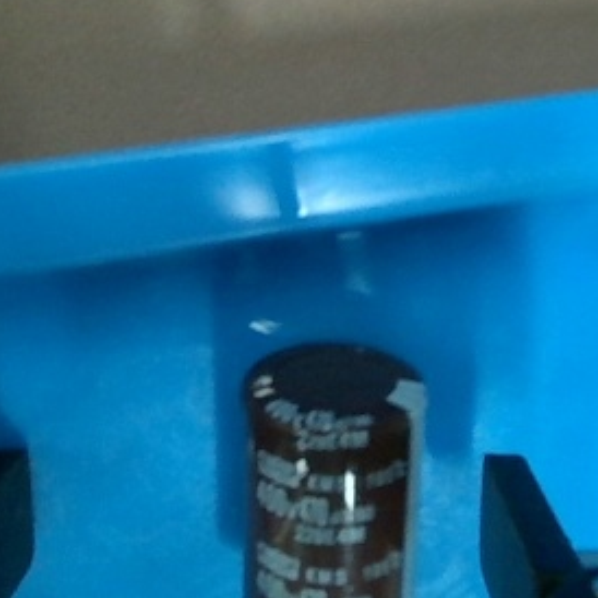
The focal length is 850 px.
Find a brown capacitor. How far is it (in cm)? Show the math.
Pixel: (328, 505)
Edge pixels: (249, 512), (415, 512)
Size in the image = 415 − 249 = 166 px
Physical size ≈ 2.6 cm
Distance = focal length × physical size / size in the image = 850 × 2.6 / 166 = 13.3 cm
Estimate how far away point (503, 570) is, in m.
0.134
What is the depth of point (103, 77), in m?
0.135
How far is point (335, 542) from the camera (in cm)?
12.8
